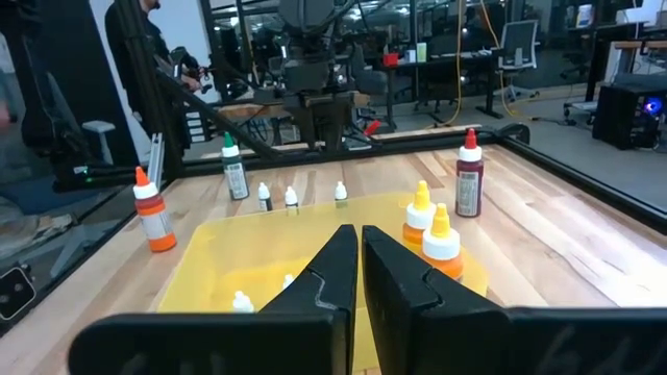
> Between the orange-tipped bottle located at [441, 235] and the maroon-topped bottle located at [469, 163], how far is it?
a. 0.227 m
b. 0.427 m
a
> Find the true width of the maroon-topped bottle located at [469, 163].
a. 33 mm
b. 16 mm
a
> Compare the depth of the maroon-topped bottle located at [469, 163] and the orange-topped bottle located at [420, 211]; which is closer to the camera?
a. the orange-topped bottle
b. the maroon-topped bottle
a
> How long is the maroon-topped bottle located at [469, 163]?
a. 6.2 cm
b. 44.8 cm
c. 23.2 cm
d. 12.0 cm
d
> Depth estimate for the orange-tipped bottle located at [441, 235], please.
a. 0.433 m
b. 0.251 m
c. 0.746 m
b
